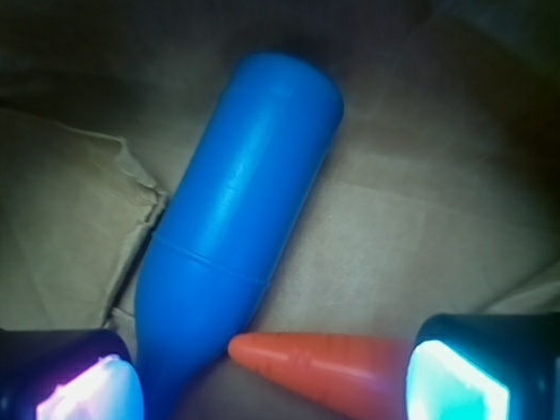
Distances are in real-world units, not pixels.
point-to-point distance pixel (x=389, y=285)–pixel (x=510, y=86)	0.064 m.
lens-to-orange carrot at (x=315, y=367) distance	0.081 m.
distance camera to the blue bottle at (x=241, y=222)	0.084 m.
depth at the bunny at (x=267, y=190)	No bunny in this image.
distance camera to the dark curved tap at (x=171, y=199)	Not in view.
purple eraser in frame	No.
